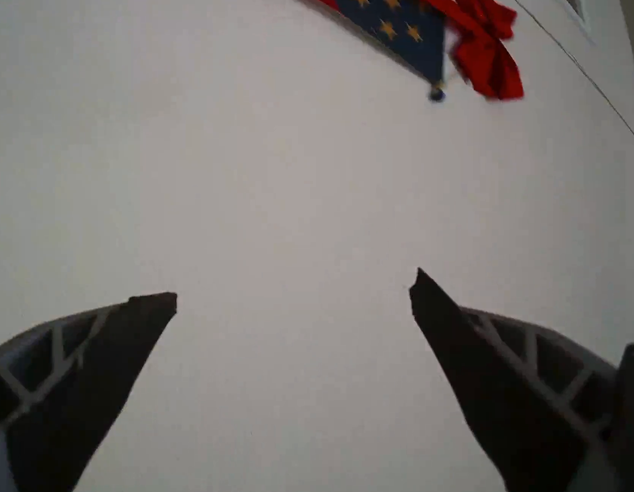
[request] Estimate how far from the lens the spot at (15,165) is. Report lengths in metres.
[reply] 0.277
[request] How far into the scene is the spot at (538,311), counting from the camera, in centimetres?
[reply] 71.5
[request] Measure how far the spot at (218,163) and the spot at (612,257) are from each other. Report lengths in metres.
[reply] 1.115
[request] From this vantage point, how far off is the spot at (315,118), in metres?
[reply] 0.450
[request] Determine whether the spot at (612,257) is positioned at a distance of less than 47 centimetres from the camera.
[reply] No
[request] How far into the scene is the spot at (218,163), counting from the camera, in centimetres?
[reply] 38.0
